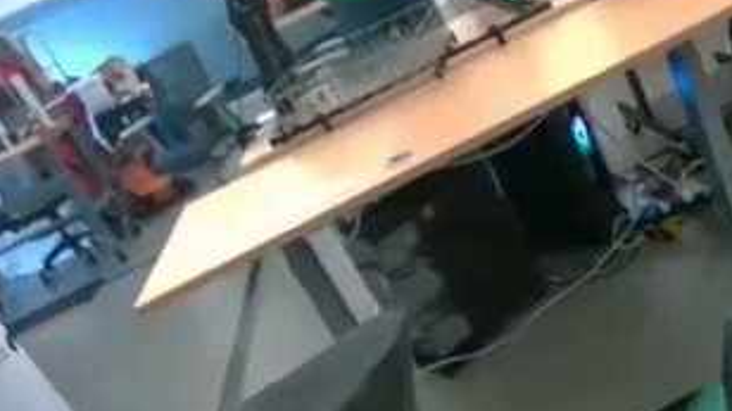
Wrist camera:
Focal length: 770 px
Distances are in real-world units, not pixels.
Any idea how far pixel (x=652, y=226) is from pixel (x=661, y=203)?
roughly 0.10 m

In this image, is pixel (x=179, y=383) over 2 m away from the camera? Write 1 for yes and 0 for no.
1

Which one is closer to the lens, pixel (x=692, y=51) or pixel (x=367, y=291), in this image?
pixel (x=692, y=51)

Please report the distance between the lens and pixel (x=652, y=226).
roughly 2.49 m

How far from the camera would you say pixel (x=274, y=374) is?
roughly 3.00 m

Seen from the camera, which is farther off, pixel (x=398, y=115) or pixel (x=661, y=203)?
pixel (x=661, y=203)

